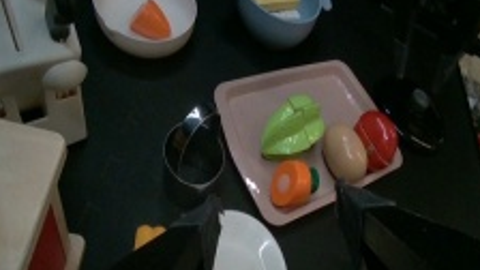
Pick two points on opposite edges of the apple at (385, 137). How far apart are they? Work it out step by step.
Physical size ≈ 4.6 cm
Opposite edges: (365, 144), (398, 134)
Size in pixels = sqrt((398 - 365)^2 + (144 - 134)^2) = 34 px
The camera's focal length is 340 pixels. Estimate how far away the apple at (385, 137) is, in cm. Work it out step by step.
Distance = focal length * physical size / size in pixels = 340 * 4.6 / 34 = 46.0 cm
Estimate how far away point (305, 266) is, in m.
0.356
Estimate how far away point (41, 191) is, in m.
0.197
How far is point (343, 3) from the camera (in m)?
0.644
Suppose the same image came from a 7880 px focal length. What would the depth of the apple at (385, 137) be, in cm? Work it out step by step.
Distance = focal length * physical size / size in pixels = 7880 * 4.6 / 34 = 1066.1 cm
